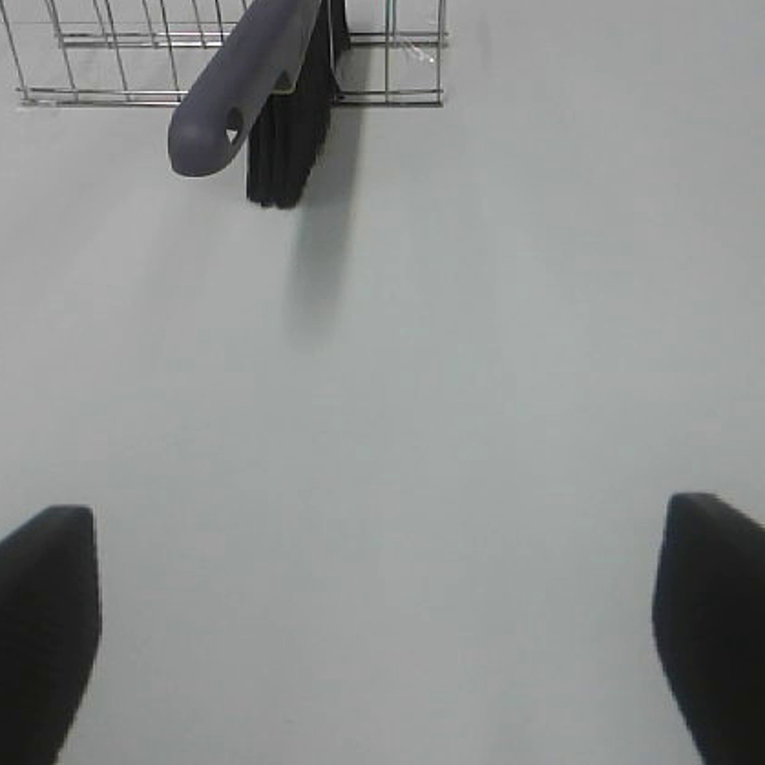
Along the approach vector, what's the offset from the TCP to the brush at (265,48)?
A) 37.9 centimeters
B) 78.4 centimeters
A)
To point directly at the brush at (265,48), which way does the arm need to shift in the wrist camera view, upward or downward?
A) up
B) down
A)
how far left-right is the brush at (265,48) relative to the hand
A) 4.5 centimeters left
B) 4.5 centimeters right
A)
